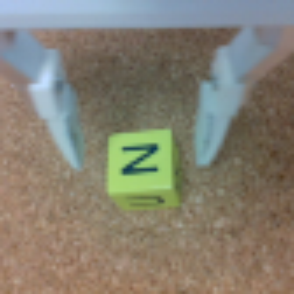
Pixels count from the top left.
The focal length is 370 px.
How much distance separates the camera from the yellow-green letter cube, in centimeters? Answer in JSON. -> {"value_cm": 19}
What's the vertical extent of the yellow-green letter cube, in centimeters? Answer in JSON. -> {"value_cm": 4}
